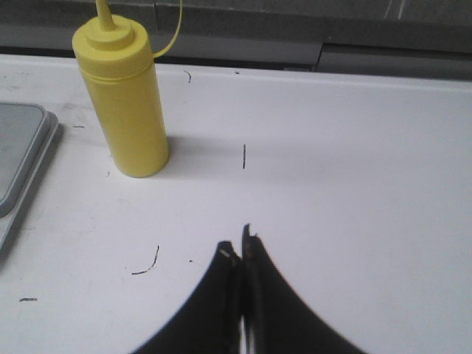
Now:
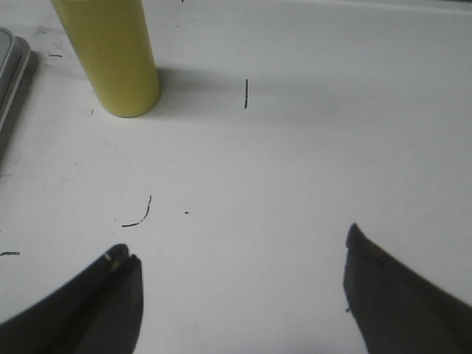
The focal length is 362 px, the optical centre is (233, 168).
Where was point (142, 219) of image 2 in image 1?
[150, 267]
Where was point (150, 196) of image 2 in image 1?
[158, 246]
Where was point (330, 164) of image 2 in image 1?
[320, 217]
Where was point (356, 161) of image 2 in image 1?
[344, 214]
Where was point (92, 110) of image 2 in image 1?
[109, 172]
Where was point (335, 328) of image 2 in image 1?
out of view
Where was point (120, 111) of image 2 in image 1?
[133, 172]
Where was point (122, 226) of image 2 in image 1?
[132, 273]
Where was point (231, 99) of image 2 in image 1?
[230, 161]
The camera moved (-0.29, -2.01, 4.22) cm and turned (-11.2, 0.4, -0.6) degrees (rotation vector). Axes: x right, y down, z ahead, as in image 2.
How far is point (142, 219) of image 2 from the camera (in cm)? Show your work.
Match in image 1: (150, 267)
Lens distortion: small
Corrected for the turn = (150, 267) rotated by (11.2, -0.4, 0.6) degrees = (149, 193)
Parallax in y = 193 - 219 = -26 px
Pixels from centre = 193 - 168 = 25 px
Depth = (focal length * move down - pixels from centre * move ahead) / parallax = (362 * (-2.01) - 25 * 4.22) / (-26) = (-727.62 - 105.5) / (-26) = -833.12 / (-26) = 32.0 cm
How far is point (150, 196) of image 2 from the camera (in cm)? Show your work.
Match in image 1: (158, 246)
Lens distortion: small
Corrected for the turn = (158, 246) rotated by (11.2, -0.4, 0.6) degrees = (157, 173)
Parallax in y = 173 - 196 = -23 px
Pixels from centre = 173 - 168 = 5 px
Depth = (focal length * move down - pixels from centre * move ahead) / parallax = (362 * (-2.01) - 5 * 4.22) / (-23) = (-727.62 - 21.1) / (-23) = -748.72 / (-23) = 32.6 cm
